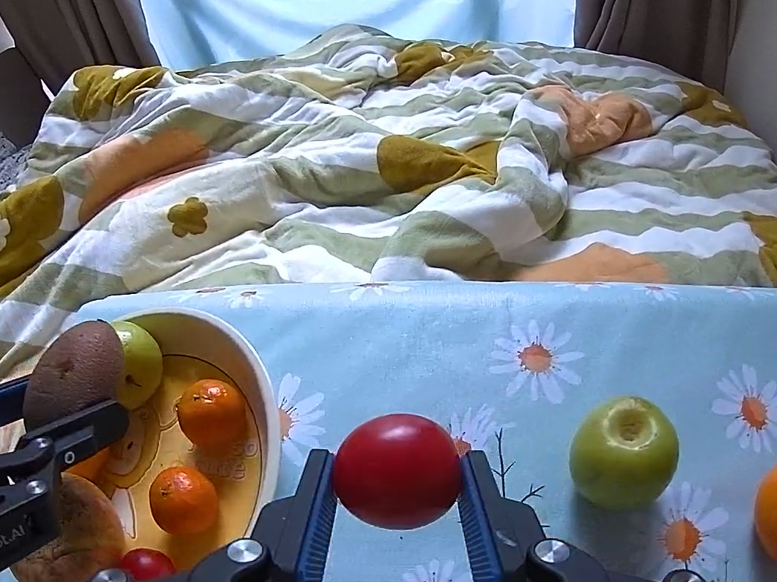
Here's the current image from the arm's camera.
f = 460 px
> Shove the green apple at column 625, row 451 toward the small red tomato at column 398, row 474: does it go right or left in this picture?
left
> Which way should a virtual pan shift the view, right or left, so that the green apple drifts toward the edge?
left
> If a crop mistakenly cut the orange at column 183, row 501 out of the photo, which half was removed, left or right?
left
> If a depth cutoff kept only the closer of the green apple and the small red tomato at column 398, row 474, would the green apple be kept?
no
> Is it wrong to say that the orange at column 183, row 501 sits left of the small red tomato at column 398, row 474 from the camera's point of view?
no
